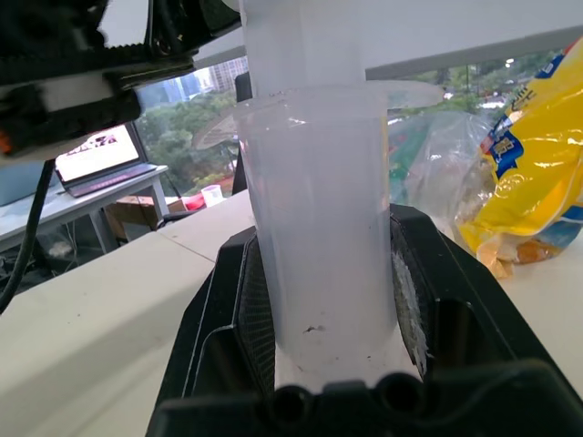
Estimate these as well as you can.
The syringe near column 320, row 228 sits 76 mm from the camera.
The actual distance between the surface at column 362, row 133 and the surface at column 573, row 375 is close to 272 mm.
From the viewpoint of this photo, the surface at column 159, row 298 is 402 mm away.
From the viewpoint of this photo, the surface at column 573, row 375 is 239 mm away.
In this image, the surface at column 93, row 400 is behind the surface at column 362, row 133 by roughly 199 mm.
